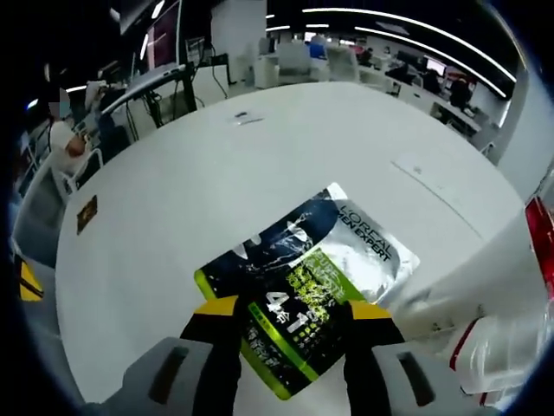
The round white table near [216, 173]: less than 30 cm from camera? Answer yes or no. Yes.
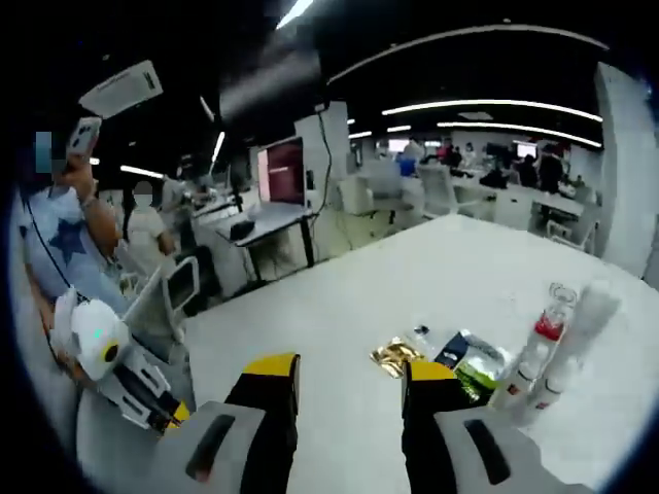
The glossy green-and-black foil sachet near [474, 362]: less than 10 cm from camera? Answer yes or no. No.
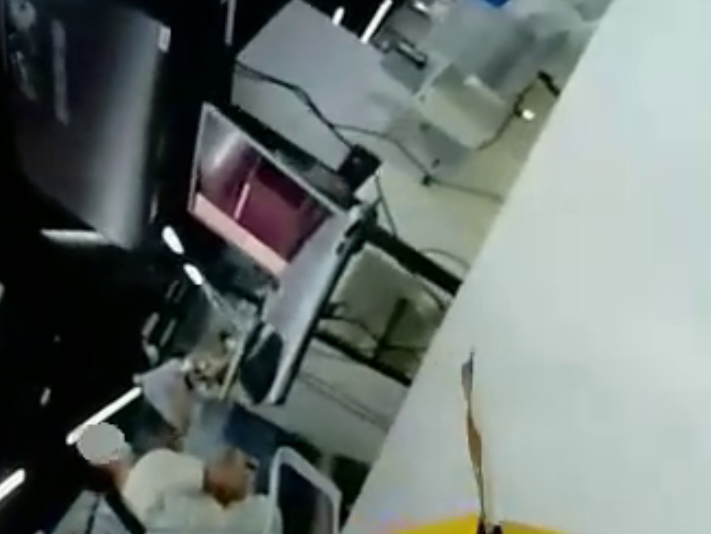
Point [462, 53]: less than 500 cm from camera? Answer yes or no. Yes.
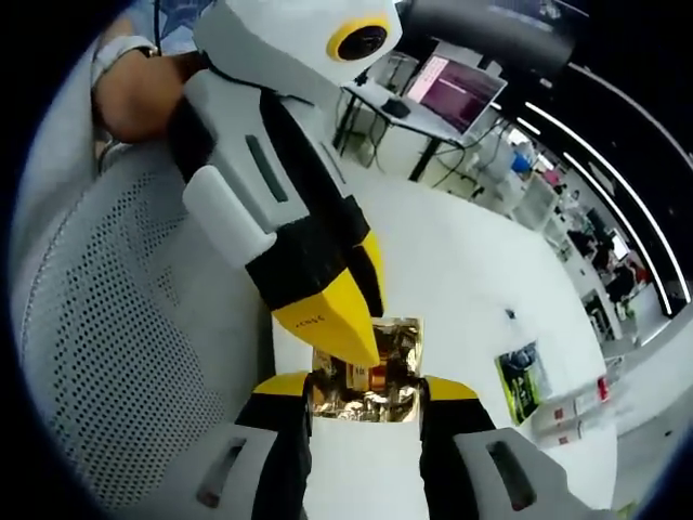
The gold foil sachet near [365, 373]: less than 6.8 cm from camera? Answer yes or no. No.
